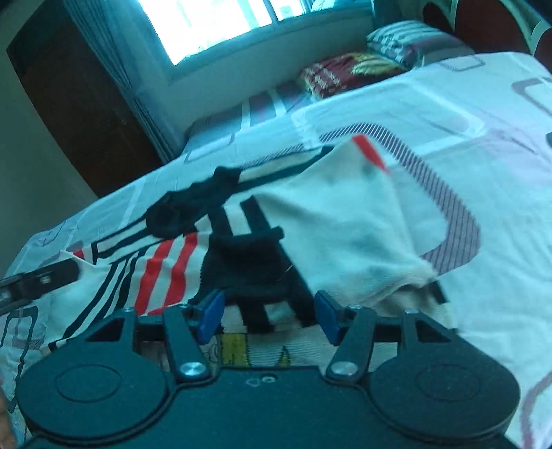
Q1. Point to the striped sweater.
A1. 331,220

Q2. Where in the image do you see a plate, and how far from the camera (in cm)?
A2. I'd need a view that shows the plate, and this one doesn't.

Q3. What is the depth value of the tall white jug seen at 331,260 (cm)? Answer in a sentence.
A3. No tall white jug in view, so I can't say.

